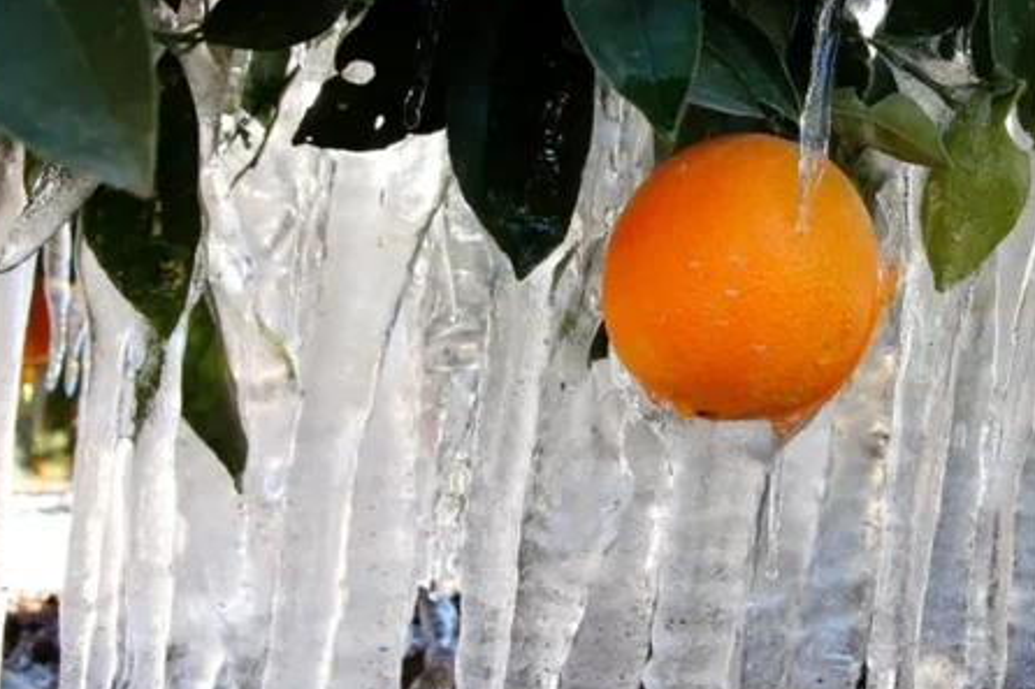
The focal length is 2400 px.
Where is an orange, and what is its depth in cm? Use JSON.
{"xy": [743, 284], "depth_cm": 56.5}
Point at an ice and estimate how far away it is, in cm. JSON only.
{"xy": [326, 448], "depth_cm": 69.3}
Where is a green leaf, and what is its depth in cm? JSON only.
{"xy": [518, 117], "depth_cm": 57.7}
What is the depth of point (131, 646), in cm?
75.9
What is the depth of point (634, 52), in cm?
53.2
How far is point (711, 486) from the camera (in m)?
0.710
